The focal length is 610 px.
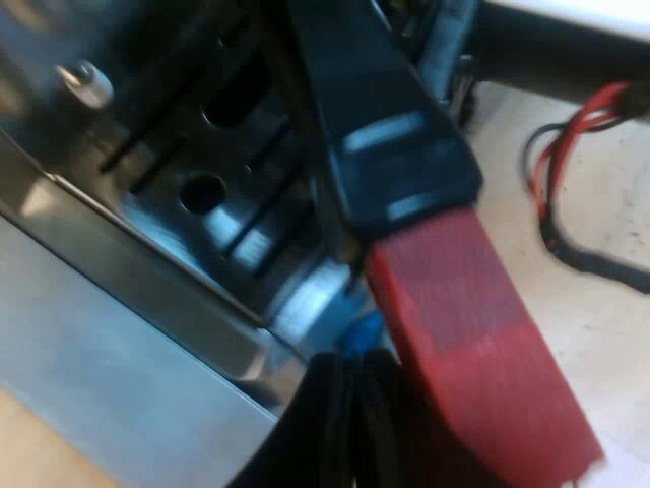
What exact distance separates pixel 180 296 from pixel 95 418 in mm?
53

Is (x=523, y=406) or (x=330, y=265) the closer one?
(x=523, y=406)

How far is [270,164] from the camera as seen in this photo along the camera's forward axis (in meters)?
0.250

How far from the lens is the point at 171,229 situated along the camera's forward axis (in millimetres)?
240

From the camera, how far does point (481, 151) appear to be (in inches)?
12.47

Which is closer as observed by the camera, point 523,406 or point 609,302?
point 523,406

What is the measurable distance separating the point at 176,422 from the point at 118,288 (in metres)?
0.056

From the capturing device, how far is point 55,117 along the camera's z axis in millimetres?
235

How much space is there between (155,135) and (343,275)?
96 mm

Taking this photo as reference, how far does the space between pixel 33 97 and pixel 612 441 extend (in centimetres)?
27.6

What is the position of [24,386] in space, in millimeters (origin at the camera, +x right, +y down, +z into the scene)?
(-114, 47, 231)

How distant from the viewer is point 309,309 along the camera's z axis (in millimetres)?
234

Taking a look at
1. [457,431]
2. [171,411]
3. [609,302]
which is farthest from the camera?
[609,302]

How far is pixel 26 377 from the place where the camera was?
23.2 centimetres

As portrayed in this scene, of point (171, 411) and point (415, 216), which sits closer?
point (415, 216)

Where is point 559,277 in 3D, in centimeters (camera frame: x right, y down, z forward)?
(10.9, 0.8, 29.9)

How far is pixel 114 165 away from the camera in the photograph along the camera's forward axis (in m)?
0.248

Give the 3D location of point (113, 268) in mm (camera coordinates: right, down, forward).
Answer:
(-85, 4, 240)

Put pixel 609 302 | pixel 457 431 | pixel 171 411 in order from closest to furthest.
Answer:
pixel 457 431 < pixel 171 411 < pixel 609 302

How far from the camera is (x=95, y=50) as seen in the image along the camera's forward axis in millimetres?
231

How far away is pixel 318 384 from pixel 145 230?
16.1cm

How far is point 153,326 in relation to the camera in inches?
9.32

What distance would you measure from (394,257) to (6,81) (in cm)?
17.3
